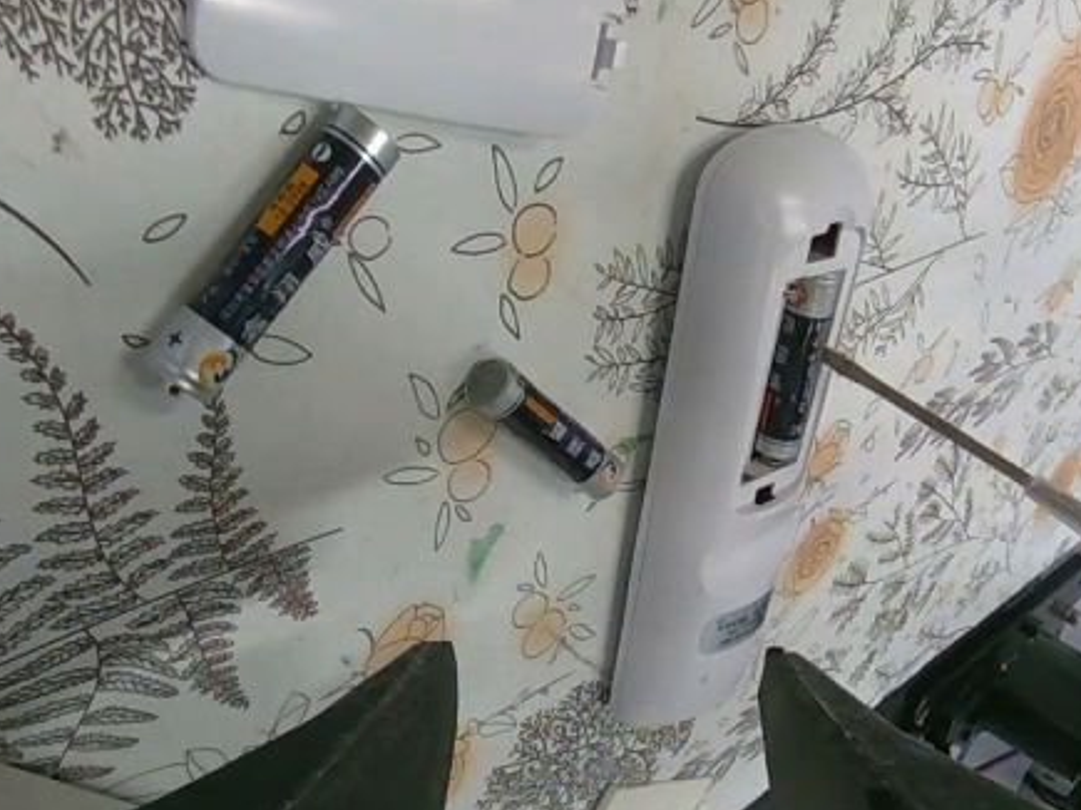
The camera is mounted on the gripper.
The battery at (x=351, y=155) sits 12 centimetres from the camera.
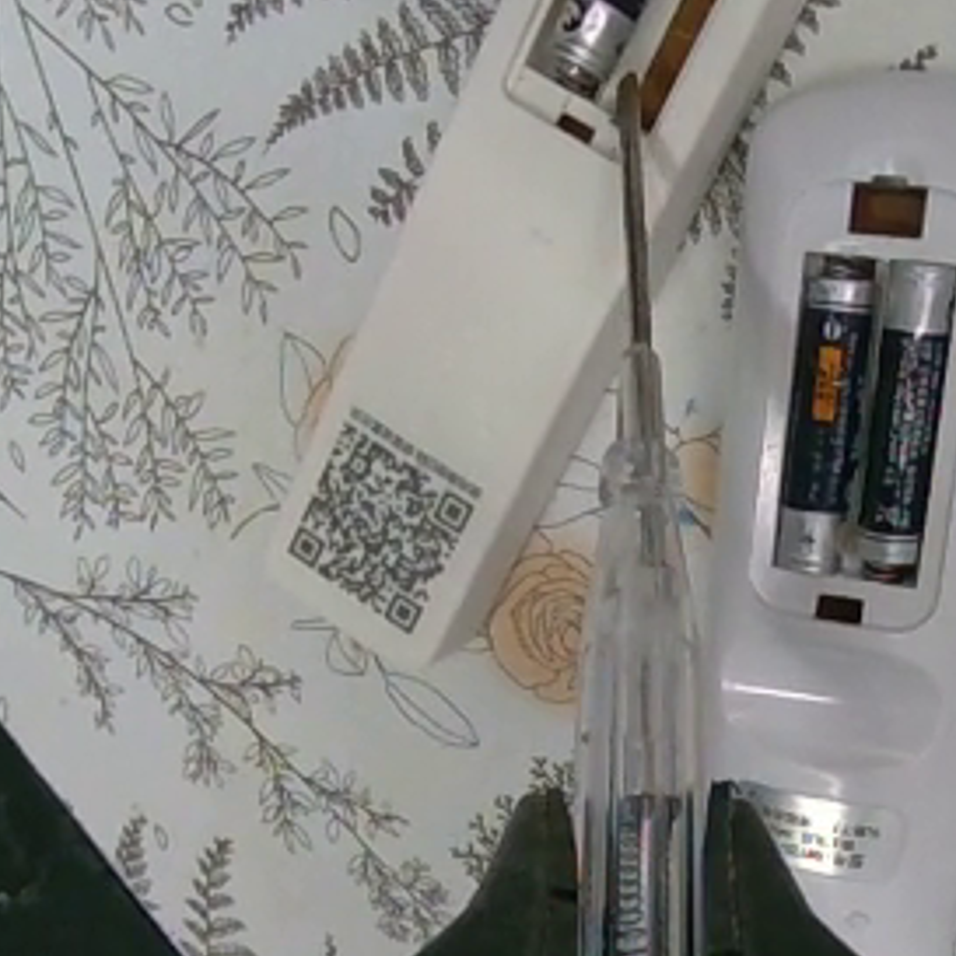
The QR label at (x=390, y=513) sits 22 centimetres from the camera.
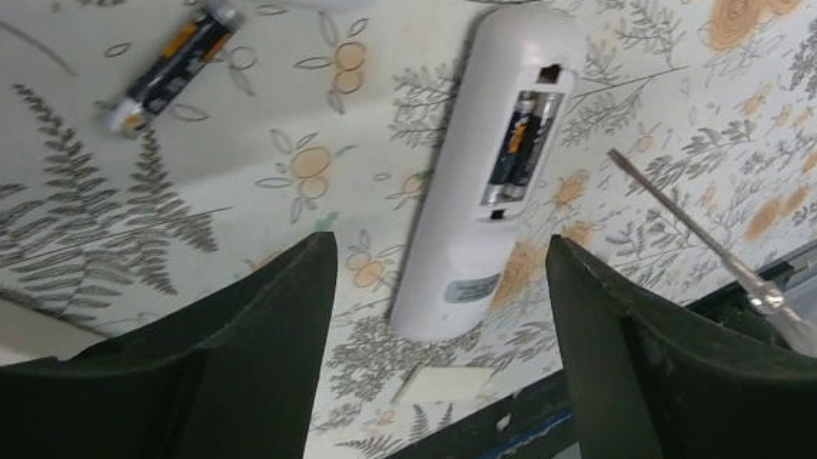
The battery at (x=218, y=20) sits 13 centimetres from the camera.
